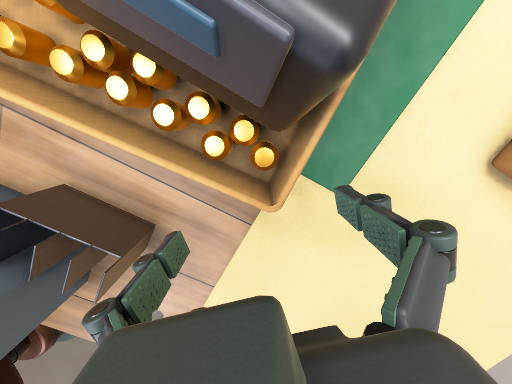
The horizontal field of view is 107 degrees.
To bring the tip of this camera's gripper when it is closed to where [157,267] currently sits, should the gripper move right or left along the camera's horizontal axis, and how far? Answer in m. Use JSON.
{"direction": "left", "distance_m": 0.069}

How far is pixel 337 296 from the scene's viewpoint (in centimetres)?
33.6

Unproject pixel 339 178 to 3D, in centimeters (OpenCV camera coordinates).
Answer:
(11.5, -1.9, 26.2)

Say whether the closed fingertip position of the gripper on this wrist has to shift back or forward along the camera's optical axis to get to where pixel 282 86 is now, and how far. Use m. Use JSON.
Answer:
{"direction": "back", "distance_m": 0.067}

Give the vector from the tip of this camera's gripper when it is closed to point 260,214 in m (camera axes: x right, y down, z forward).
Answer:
(0.005, 0.007, 0.115)

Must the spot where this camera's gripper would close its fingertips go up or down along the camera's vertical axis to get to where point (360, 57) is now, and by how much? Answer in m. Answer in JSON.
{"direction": "up", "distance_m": 0.080}

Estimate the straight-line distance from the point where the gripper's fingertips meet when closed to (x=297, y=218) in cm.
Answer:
13.2

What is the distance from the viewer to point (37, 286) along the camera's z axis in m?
0.22

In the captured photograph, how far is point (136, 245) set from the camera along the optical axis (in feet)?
0.83

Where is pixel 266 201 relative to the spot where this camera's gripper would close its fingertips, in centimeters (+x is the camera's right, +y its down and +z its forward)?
(0.8, -1.7, 1.5)

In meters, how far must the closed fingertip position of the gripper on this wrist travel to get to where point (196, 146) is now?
0.13

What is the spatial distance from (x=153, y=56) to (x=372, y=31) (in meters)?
0.16

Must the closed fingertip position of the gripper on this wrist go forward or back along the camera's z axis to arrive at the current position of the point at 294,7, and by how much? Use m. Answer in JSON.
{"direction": "back", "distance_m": 0.103}

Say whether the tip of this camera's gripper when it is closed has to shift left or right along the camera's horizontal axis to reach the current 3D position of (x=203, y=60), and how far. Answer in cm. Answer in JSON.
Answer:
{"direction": "left", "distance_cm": 3.2}

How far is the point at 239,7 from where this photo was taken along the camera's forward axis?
0.212 feet

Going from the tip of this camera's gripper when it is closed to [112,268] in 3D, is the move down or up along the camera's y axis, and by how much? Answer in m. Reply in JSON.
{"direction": "down", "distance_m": 0.058}

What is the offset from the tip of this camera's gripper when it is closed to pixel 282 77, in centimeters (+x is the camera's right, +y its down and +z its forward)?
(1.1, -8.3, -7.5)

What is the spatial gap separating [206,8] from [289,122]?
9.1cm

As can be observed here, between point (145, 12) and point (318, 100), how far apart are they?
9.4cm

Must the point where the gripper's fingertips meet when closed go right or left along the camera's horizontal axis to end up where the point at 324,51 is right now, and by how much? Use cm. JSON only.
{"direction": "right", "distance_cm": 2.4}
